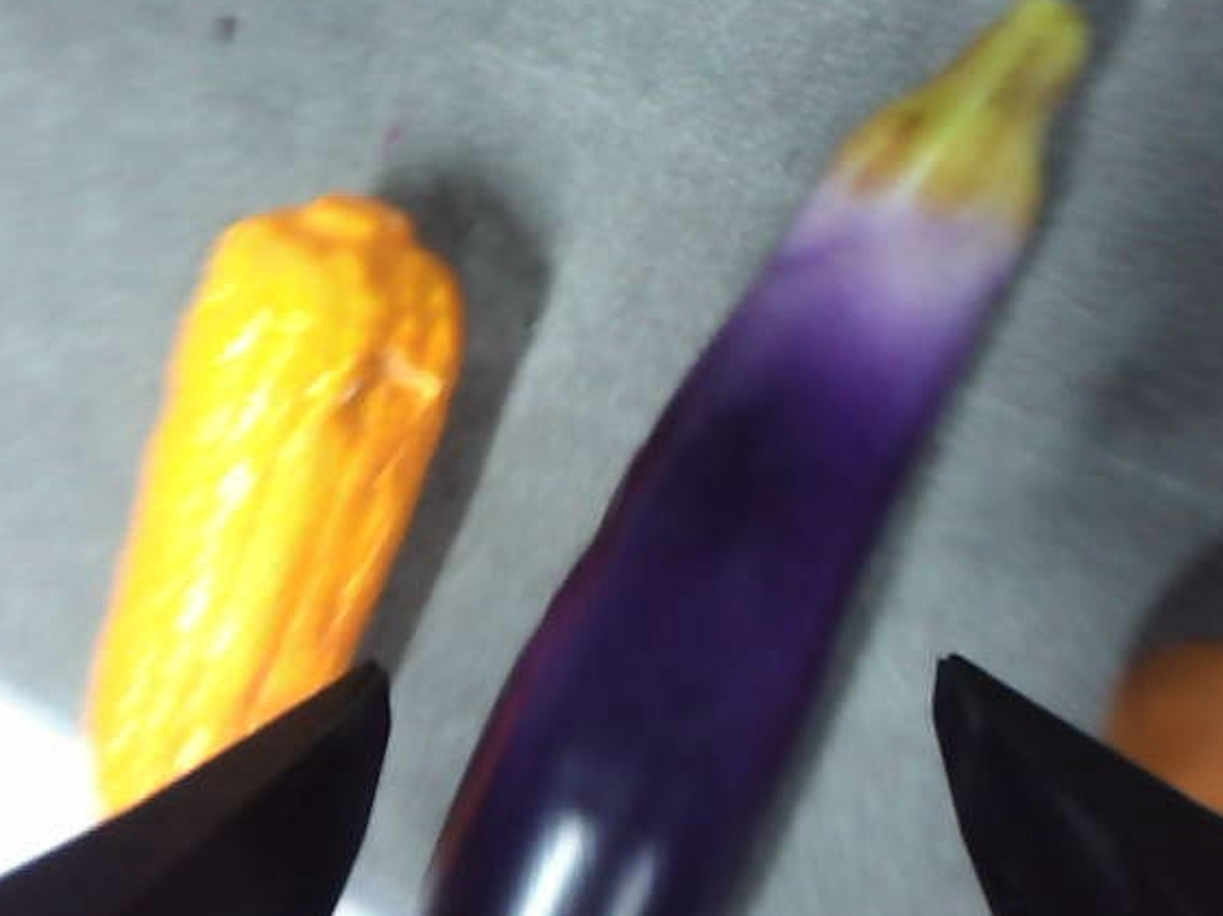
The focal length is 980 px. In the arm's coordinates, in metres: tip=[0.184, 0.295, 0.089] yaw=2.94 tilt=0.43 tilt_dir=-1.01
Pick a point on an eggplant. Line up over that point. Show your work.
Eggplant: pixel (655, 703)
Going straight down, the gripper lands at: (730, 629)
Offset right in the picture: about -0.009 m
Offset up in the picture: about -0.010 m
Picture right, in the arm's axes = (cos(yaw), sin(yaw)) = (cos(2.94), sin(2.94)) = (-0.980, 0.200)
Picture up, in the arm's axes = (-sin(yaw), cos(yaw)) = (-0.200, -0.980)
Move = offset right * picture right + offset up * picture up = -0.009 * (-0.980, 0.200) + (-0.010) * (-0.200, -0.980) = (0.011, 0.008) m
Target = tip + move = (0.184, 0.295) + (0.011, 0.008) = (0.195, 0.303) m
Length of the move = sqrt(0.011^2 + 0.008^2) = 0.014 m
Lined up already (within 0.02 m)? 0.014 < 0.02, so yes
